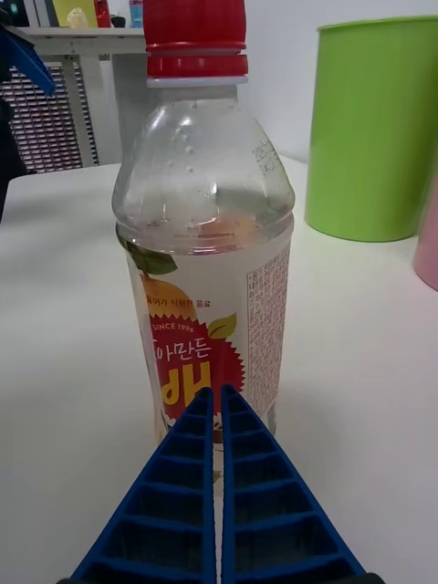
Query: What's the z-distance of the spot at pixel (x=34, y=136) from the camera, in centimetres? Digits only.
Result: 249.2
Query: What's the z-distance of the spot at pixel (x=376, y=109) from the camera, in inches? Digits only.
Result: 14.4
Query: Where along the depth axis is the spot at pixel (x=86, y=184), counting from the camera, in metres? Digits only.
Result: 0.697
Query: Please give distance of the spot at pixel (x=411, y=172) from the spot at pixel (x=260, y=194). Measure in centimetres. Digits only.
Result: 36.5
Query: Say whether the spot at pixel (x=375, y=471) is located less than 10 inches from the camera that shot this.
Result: yep
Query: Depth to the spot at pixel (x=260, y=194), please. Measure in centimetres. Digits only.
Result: 11.2
